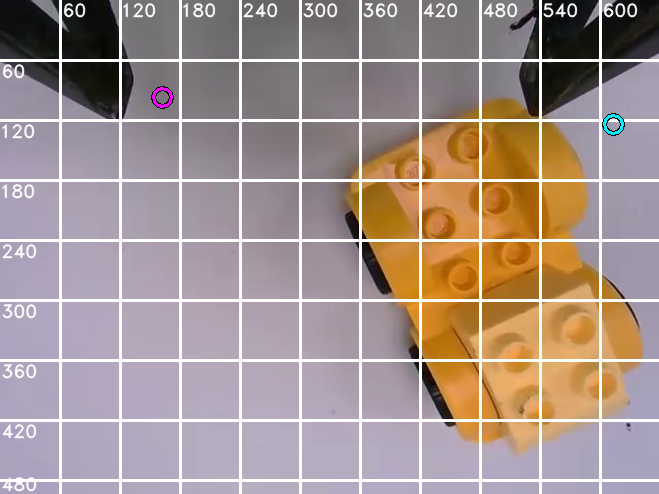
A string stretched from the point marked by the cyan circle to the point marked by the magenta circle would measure 14.0 cm.
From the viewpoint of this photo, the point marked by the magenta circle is 12.1 cm away.
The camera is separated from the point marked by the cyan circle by 12.6 cm.
